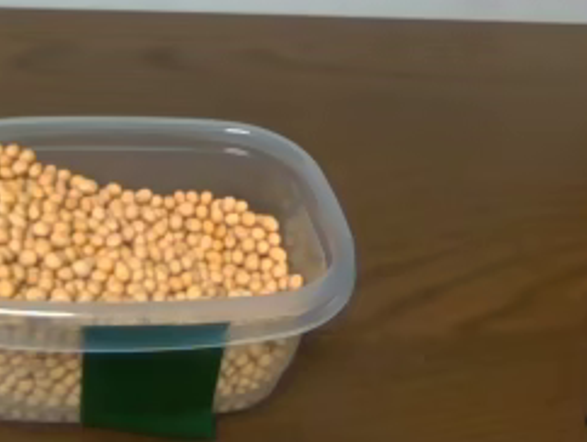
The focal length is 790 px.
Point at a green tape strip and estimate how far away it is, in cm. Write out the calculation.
Position in the image: (146, 387)
Edges: (82, 376), (213, 383)
Apparent span = √((213 − 82)² + (383 − 376)²) = 131 px
Real span ≈ 4.4 cm
Distance = focal length × real span / apparent span = 790 × 4.4 / 131 = 26.5 cm
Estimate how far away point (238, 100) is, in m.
0.514
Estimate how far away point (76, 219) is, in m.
0.301
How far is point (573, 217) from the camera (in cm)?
43.5
